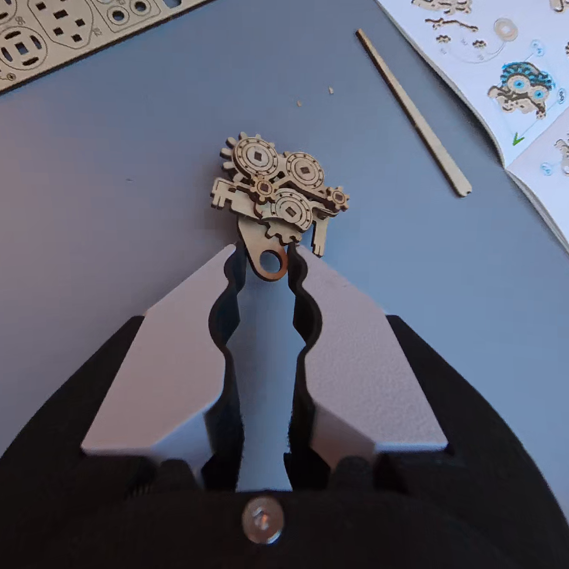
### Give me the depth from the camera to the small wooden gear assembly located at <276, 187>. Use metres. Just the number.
0.137

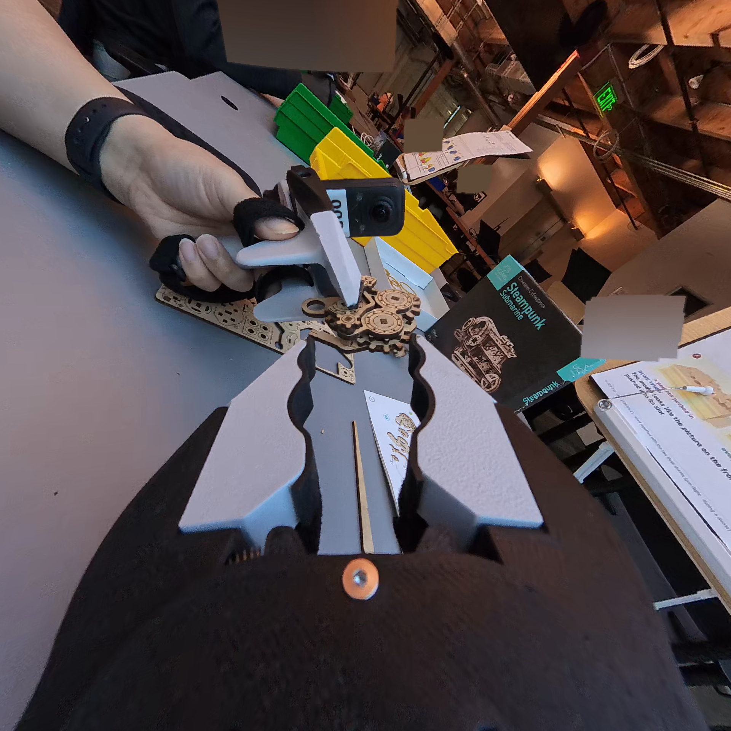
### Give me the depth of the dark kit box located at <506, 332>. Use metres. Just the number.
0.389

